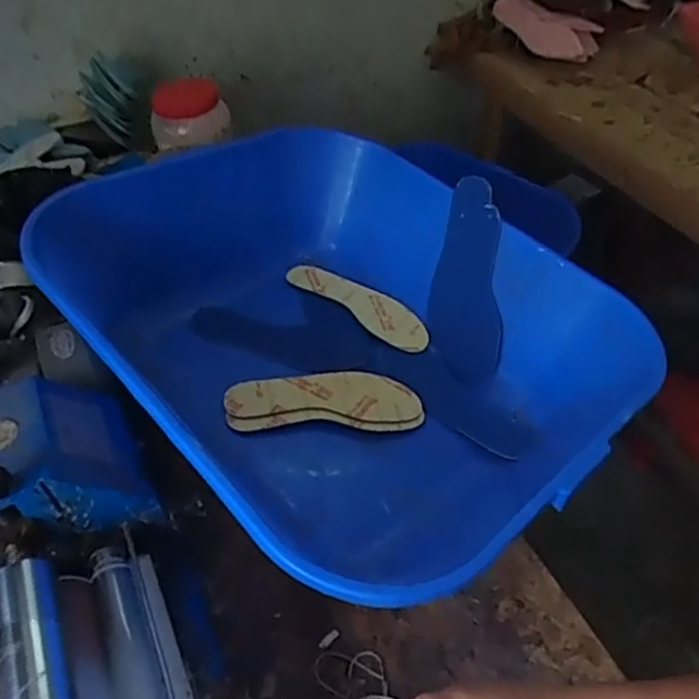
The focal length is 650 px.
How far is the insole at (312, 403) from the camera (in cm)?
77.2
